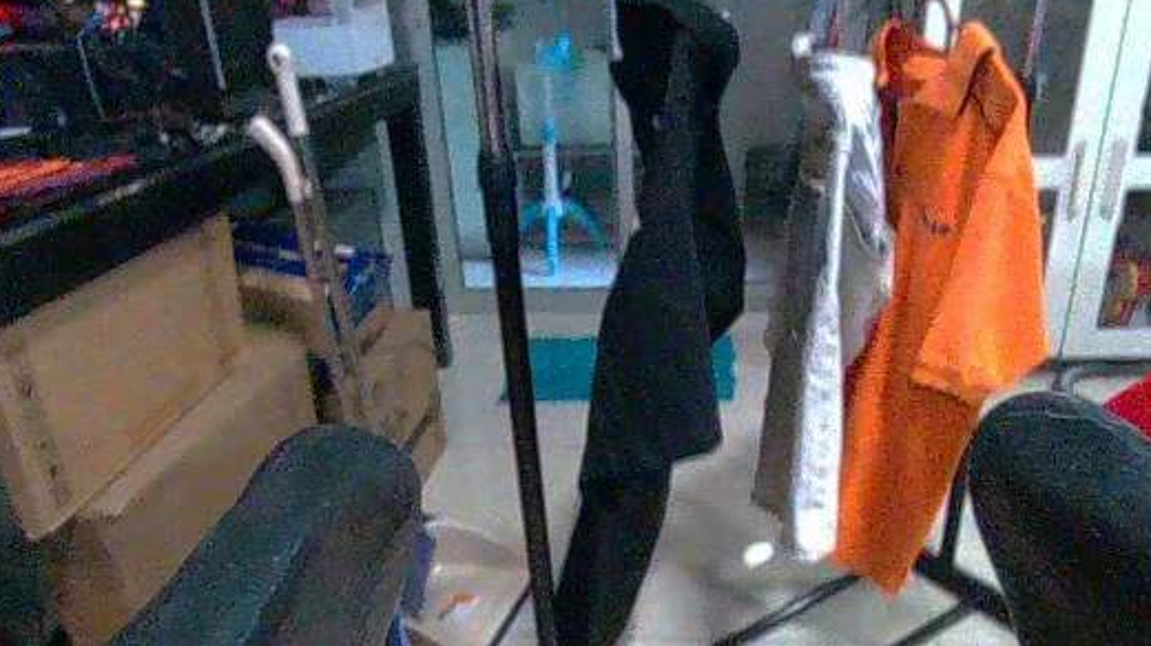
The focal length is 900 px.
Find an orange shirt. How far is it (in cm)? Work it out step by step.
Pixel: (946, 290)
Edges: (887, 303), (1048, 318)
Size in pixels = sqrt((1048 - 887)^2 + (318 - 303)^2) = 162 px
Real size: about 15.7 cm
Distance from the camera = focal length * real size / size in pixels = 900 * 15.7 / 162 = 87.2 cm
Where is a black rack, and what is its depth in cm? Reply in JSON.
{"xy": [507, 313], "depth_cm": 75.0}
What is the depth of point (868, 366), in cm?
95.4
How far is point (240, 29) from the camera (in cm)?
112.2
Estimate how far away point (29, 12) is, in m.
1.079
